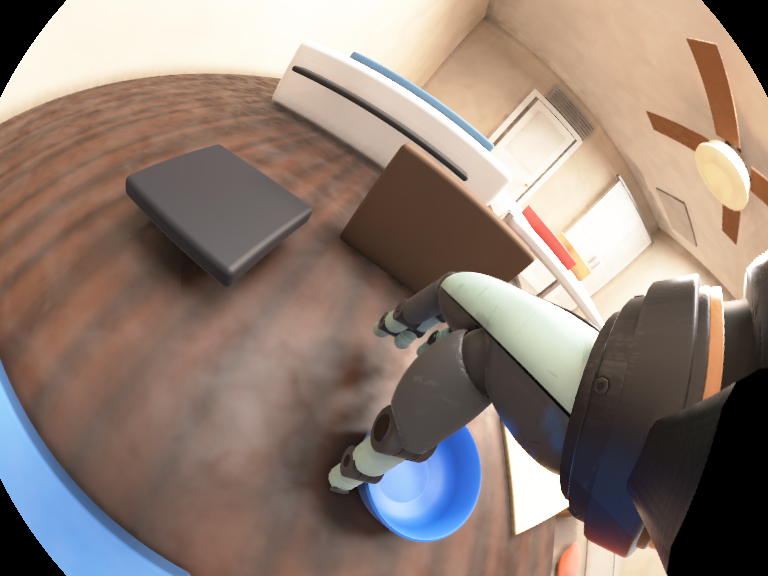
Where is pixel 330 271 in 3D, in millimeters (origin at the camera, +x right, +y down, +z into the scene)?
(-52, -16, 249)

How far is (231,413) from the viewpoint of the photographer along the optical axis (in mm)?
123

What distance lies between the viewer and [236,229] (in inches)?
5.82

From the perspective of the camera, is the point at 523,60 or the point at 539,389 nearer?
the point at 539,389

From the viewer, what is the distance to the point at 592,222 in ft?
9.699

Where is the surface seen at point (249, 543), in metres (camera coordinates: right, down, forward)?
(-0.073, 0.139, 0.077)

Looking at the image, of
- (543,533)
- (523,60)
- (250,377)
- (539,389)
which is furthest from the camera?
(523,60)

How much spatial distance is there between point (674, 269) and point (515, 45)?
3.956 meters

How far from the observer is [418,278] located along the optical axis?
29.0 centimetres

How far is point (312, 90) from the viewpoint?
0.426m

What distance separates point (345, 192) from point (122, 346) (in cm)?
34.1

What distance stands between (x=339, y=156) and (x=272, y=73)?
69.5 cm

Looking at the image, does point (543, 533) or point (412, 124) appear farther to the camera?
point (412, 124)

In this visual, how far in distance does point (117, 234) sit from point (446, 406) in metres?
0.254

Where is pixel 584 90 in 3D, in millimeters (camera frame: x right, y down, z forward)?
(2541, -2503, 1865)

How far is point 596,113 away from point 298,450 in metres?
4.336

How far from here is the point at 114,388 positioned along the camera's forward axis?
82 millimetres

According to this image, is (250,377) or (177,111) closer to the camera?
(250,377)

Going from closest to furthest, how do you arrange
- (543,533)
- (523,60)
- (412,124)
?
(543,533) < (412,124) < (523,60)

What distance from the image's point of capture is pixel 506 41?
202.2 centimetres

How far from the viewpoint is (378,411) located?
0.602 ft

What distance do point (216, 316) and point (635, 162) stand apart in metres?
4.529

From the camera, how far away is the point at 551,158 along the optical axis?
2.701 metres
